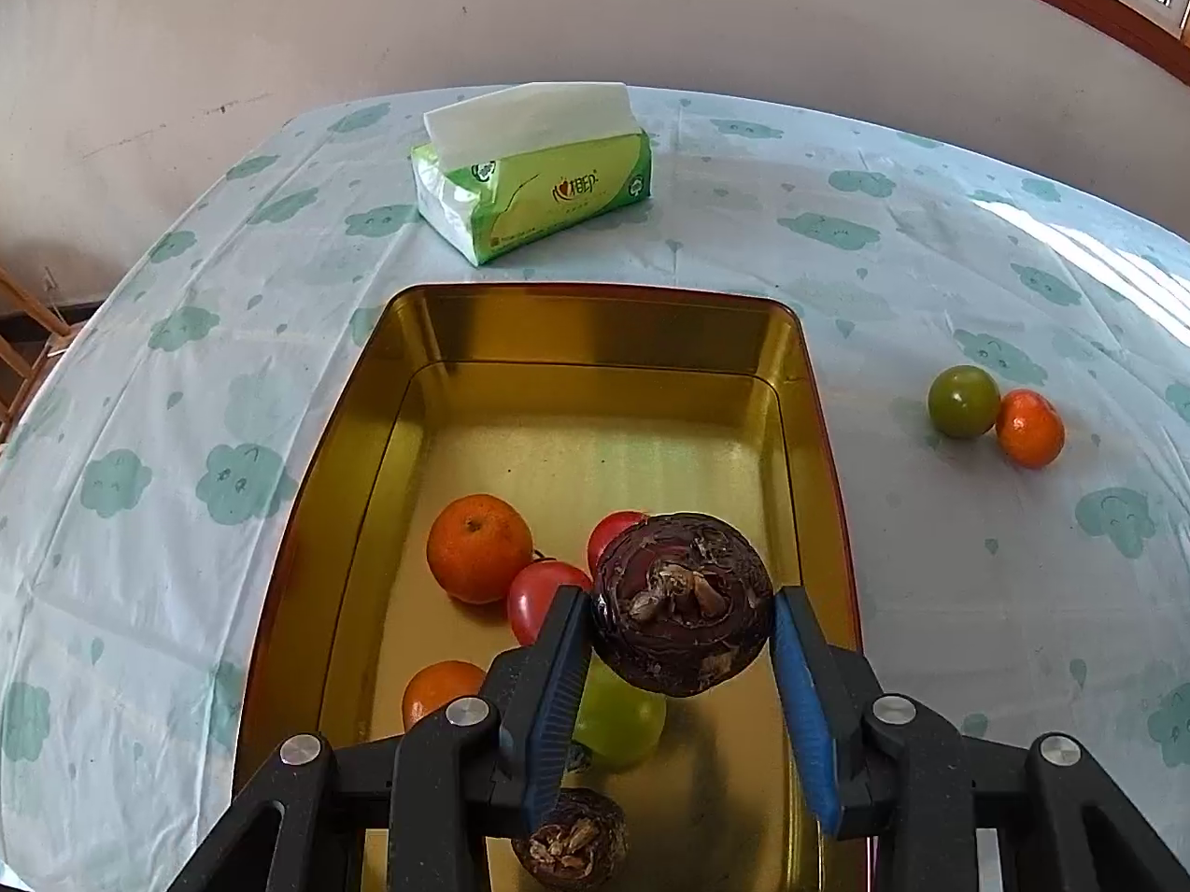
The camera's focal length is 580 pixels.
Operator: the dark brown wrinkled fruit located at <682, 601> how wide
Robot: approximately 0.035 m
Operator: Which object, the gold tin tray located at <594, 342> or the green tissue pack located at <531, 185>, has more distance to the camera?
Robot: the green tissue pack
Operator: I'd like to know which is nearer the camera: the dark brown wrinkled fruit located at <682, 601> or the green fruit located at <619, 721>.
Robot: the dark brown wrinkled fruit
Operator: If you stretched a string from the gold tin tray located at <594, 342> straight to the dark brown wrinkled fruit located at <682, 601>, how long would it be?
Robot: approximately 0.172 m
